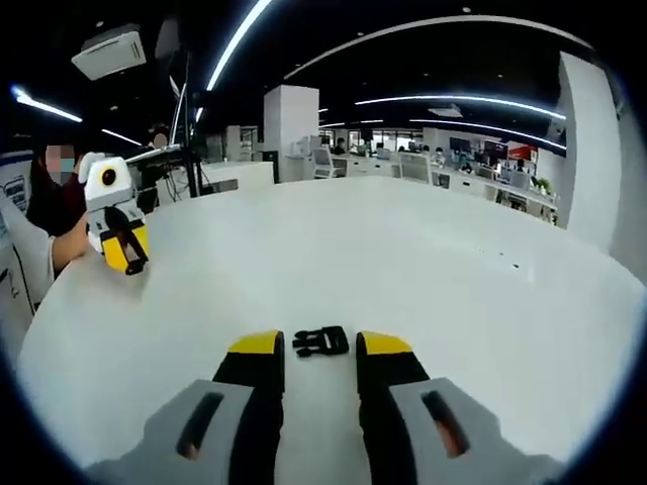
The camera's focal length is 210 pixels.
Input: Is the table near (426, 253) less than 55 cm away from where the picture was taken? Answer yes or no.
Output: Yes.
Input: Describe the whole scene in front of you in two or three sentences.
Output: A black plastic buckle lies on a large white table between the two yellow-tipped jaws of your gripper. On the left, a person is holding another white, black and yellow gripper device. Behind the table is an office with desks, chairs and long strip lights on a dark ceiling.
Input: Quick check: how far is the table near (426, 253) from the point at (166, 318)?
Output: Roughly 27.9 cm.
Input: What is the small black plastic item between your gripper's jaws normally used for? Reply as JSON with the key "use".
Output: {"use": "fastening and releasing straps, such as on bags or belts"}
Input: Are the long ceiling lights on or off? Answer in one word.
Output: On
